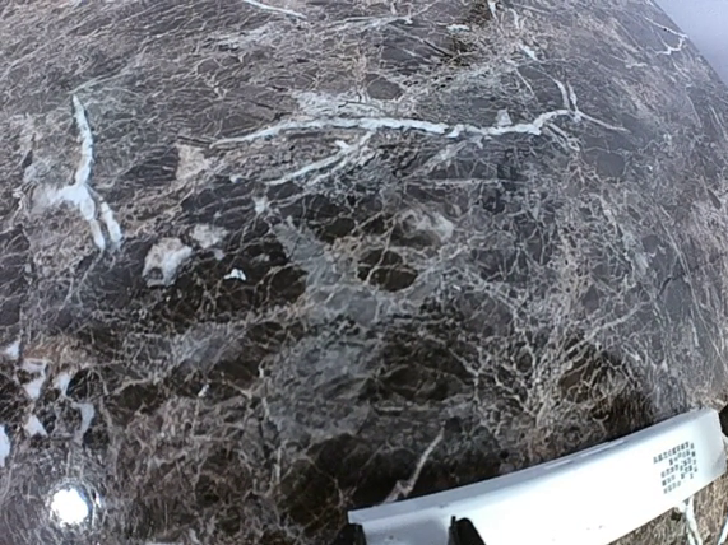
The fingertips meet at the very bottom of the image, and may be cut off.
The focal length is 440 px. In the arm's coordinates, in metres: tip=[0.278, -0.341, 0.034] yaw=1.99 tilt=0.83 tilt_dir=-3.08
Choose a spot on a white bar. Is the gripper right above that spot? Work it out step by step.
White bar: pixel (574, 503)
Spot straight below the gripper: (407, 538)
Error right in the image ≈ 0.050 m
Error up in the image ≈ 0.003 m
Image right, in the arm's axes = (cos(yaw), sin(yaw)) = (cos(1.99), sin(1.99)) = (-0.407, 0.913)
Image up, in the arm's axes = (-sin(yaw), cos(yaw)) = (-0.913, -0.407)
Move = error right * image right + error up * image up = 0.050 * (-0.407, 0.913) + 0.003 * (-0.913, -0.407) = (-0.023, 0.044) m
Target = tip + move = (0.278, -0.341) + (-0.023, 0.044) = (0.255, -0.297) m
Distance to move = sqrt((-0.023)^2 + 0.044^2) = 0.050 m
Lined up (within 0.02 m)? 0.050 >= 0.02, so no
